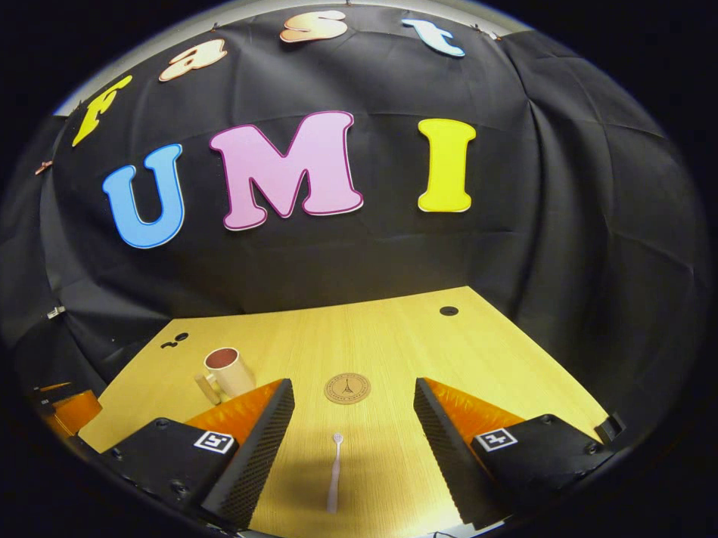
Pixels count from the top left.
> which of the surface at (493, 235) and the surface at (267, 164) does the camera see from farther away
The surface at (493, 235)
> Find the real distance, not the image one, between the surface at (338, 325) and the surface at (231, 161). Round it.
21 in
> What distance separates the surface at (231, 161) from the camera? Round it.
19 in
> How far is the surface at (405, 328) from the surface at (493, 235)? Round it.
17 in
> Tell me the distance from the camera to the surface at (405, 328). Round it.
22 in
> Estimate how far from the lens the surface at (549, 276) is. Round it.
23 in
